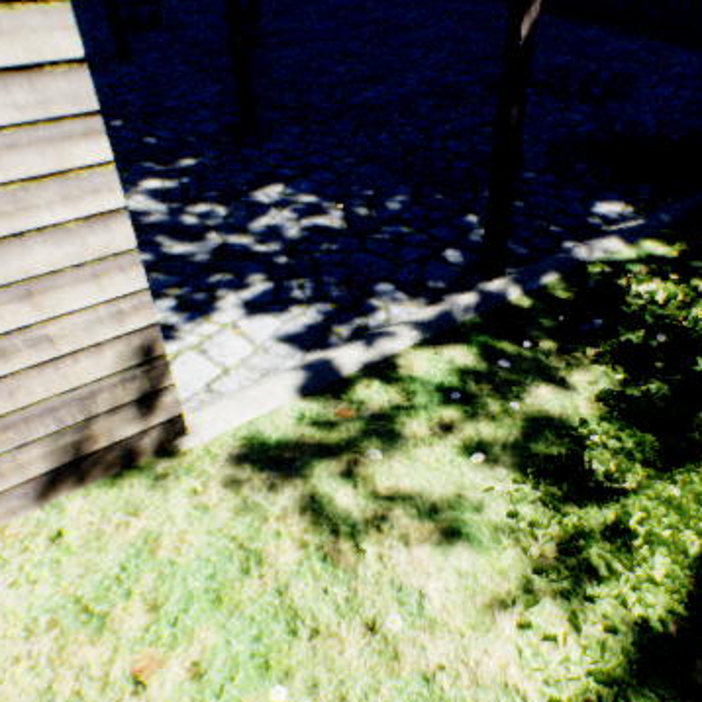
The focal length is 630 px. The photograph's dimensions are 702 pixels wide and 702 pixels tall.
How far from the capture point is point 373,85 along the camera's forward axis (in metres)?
11.1

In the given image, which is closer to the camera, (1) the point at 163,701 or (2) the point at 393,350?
(1) the point at 163,701

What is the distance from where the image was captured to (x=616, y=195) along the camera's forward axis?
736 centimetres

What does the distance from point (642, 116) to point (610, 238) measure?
15.5 ft

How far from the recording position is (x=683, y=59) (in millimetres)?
12813

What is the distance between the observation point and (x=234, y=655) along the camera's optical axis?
313 centimetres

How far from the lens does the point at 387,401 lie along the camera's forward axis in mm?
4449

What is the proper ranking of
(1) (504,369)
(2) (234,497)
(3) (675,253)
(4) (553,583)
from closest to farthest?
(4) (553,583)
(2) (234,497)
(1) (504,369)
(3) (675,253)

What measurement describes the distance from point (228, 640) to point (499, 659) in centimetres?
135

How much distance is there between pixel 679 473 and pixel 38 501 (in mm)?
3949

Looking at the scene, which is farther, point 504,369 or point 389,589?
point 504,369

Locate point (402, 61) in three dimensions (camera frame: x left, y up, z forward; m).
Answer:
(-1.08, 5.63, 12.40)

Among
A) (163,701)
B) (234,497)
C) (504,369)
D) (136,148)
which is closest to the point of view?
(163,701)

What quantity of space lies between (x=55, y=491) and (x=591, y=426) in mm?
3457

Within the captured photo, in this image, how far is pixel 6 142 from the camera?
294 cm

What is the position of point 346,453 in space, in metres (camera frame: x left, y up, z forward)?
(0.01, -0.68, 4.17)

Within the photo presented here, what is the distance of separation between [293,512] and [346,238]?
11.5 feet

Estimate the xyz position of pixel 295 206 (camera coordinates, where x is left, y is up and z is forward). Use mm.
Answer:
(578, 1601, 7202)

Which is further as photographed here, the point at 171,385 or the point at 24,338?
the point at 171,385

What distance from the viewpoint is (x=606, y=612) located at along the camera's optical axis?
3149mm

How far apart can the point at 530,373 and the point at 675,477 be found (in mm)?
1343

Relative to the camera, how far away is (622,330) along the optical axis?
5.01m

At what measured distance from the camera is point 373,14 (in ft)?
52.9
